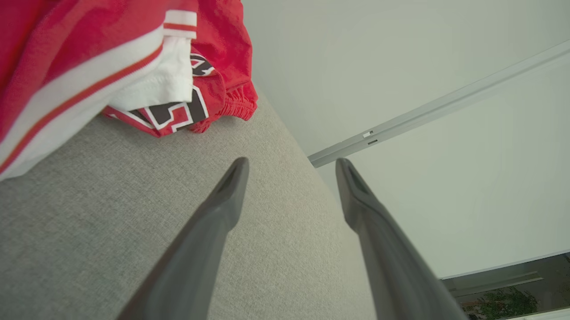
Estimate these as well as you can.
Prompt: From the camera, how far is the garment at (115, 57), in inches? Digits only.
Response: 3.9

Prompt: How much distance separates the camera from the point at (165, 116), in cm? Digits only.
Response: 15.6

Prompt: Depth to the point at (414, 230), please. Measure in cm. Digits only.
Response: 100.8

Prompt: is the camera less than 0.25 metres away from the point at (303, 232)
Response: No

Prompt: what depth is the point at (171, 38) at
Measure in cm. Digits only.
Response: 13.7

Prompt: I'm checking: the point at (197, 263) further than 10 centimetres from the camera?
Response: No

